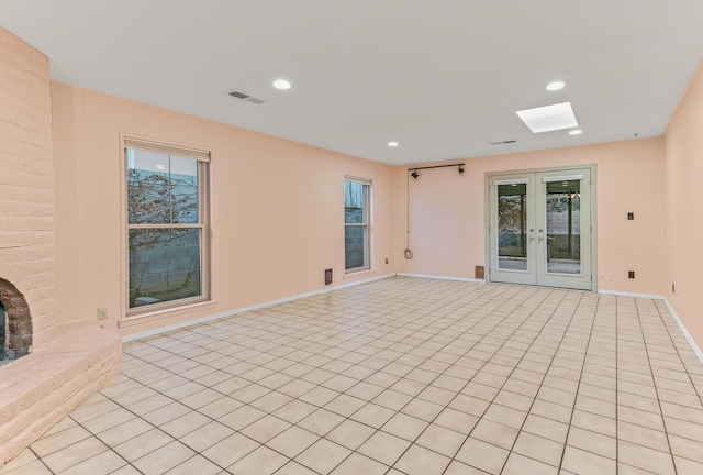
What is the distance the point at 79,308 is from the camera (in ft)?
11.0

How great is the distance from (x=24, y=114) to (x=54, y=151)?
723 millimetres

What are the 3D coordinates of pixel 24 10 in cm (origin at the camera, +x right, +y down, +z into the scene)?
(-196, -136, 218)

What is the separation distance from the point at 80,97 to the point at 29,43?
852 millimetres

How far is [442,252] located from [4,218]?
666cm

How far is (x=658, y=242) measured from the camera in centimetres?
546

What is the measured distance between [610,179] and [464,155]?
2337mm

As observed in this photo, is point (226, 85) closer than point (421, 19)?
No

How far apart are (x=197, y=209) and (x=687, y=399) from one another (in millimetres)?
4818

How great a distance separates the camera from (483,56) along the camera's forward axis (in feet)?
9.13

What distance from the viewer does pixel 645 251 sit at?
18.2 ft

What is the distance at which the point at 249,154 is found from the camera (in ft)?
16.2

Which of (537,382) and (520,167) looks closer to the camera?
(537,382)

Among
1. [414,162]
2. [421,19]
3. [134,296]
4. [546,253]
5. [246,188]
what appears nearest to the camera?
[421,19]

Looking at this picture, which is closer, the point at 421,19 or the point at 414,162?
the point at 421,19

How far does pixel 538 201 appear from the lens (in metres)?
6.46

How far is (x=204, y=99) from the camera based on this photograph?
12.2 feet

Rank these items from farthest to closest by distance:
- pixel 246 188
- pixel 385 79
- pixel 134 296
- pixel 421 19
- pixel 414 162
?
pixel 414 162, pixel 246 188, pixel 134 296, pixel 385 79, pixel 421 19

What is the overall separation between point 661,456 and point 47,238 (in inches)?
161

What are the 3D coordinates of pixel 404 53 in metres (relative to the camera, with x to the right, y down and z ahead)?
(0.40, -1.38, 2.74)

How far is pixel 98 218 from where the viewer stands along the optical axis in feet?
11.5

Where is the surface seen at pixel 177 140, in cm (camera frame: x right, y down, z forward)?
(-197, -110, 412)

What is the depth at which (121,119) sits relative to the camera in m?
3.65
